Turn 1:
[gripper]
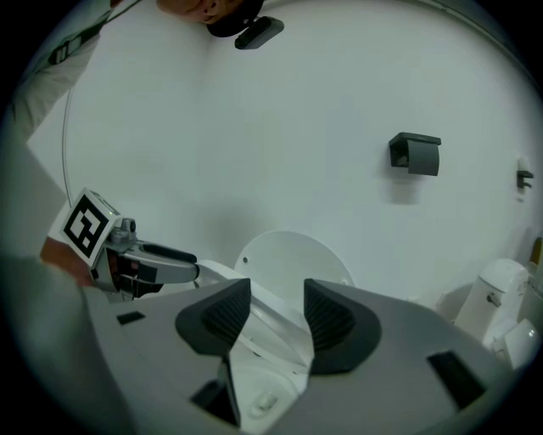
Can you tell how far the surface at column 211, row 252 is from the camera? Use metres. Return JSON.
{"value_m": 0.838}

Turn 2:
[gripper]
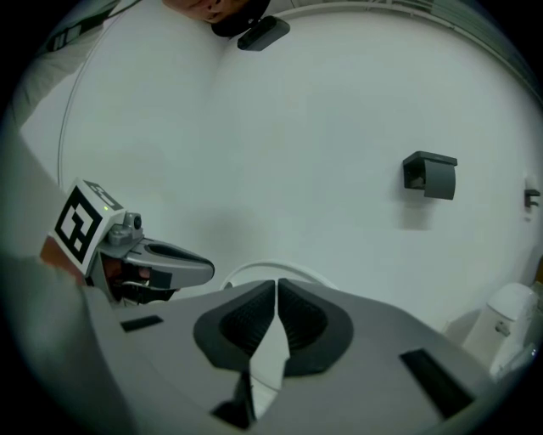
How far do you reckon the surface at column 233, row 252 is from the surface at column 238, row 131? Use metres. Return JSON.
{"value_m": 0.620}

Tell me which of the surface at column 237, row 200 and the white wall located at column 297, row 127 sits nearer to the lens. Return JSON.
{"value": "white wall located at column 297, row 127"}

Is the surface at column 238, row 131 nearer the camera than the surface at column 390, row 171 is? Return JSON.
{"value": false}

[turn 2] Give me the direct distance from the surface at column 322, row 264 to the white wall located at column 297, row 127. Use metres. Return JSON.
{"value_m": 0.553}

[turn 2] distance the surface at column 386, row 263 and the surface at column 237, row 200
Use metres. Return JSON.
{"value_m": 0.674}

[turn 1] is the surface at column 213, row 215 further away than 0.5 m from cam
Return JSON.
{"value": true}

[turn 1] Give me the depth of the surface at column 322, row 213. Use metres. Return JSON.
{"value_m": 0.506}

